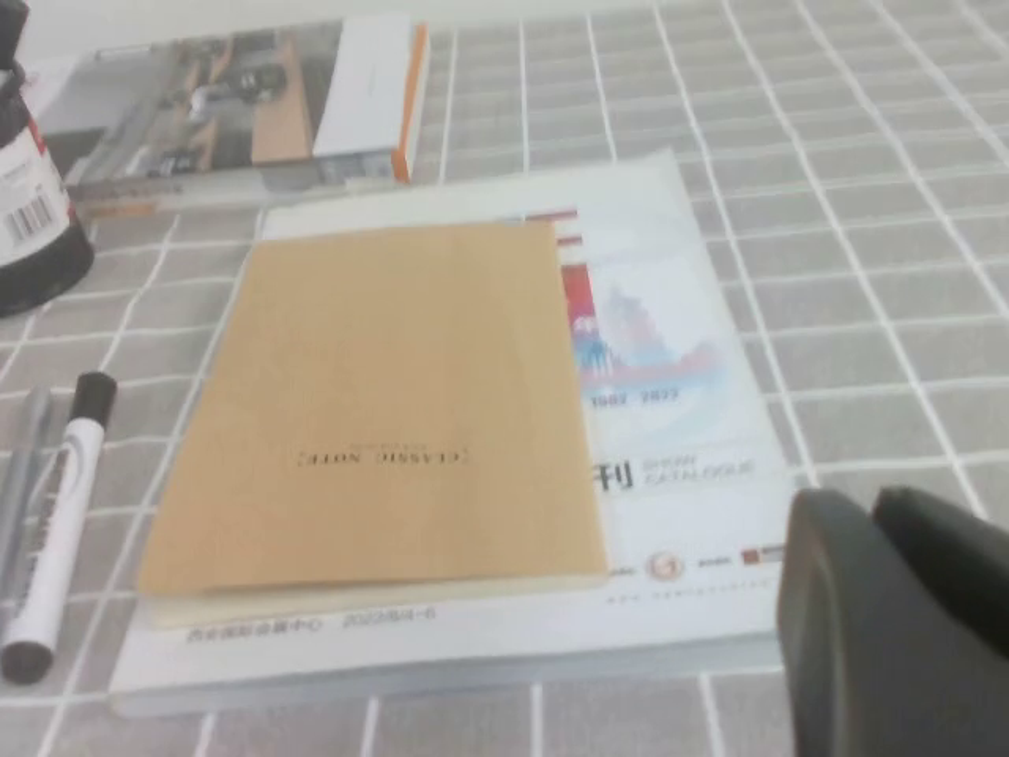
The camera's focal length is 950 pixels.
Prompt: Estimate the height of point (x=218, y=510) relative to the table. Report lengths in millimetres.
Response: 27

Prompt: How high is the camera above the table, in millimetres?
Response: 251

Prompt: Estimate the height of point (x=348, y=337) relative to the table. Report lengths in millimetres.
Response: 23

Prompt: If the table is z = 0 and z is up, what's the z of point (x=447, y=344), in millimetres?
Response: 22

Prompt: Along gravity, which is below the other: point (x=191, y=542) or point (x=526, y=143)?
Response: point (x=526, y=143)

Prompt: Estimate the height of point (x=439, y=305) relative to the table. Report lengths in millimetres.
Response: 22

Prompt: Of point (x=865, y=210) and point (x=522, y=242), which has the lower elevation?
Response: point (x=865, y=210)

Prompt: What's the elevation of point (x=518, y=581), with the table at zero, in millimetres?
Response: 16

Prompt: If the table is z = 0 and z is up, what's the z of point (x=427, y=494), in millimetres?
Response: 22

